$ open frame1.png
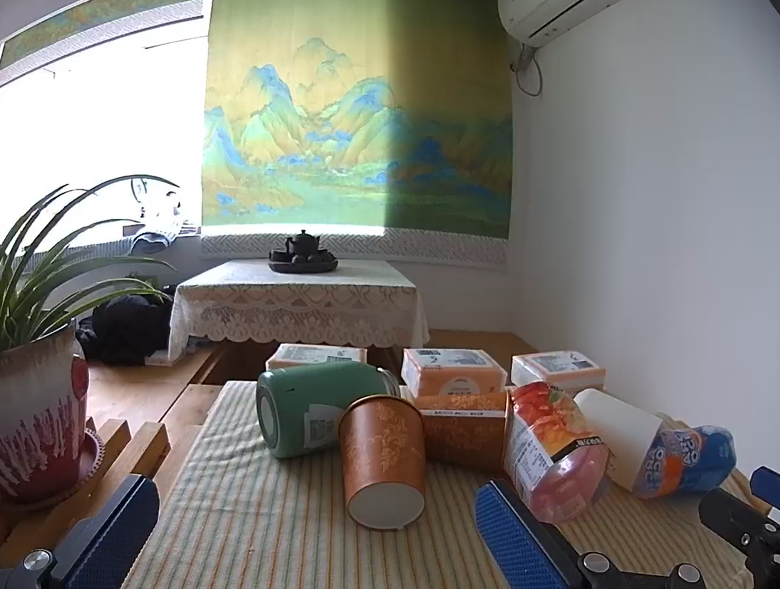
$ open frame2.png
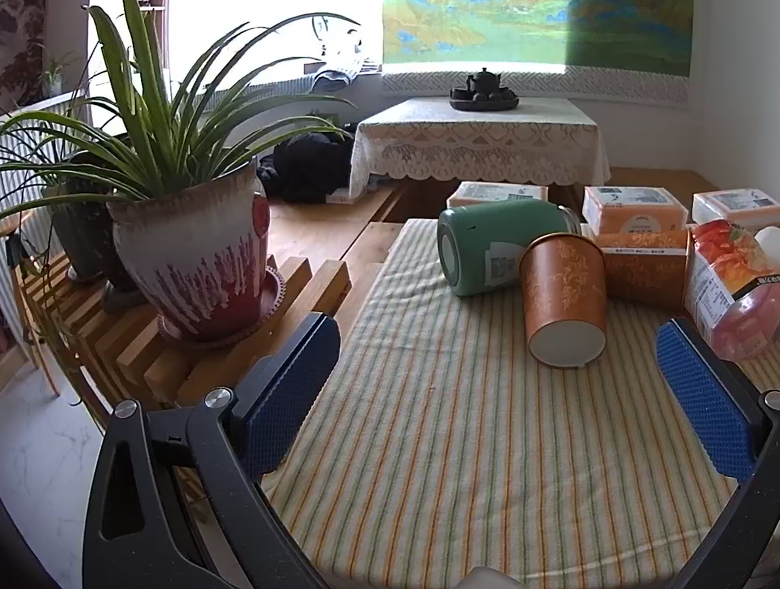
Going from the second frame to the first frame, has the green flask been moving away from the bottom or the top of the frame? the top
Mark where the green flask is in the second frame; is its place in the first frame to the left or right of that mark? left
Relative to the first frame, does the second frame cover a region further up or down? down
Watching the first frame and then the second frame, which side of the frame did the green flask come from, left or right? left
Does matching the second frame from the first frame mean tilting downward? yes
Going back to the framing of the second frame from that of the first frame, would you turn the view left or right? left
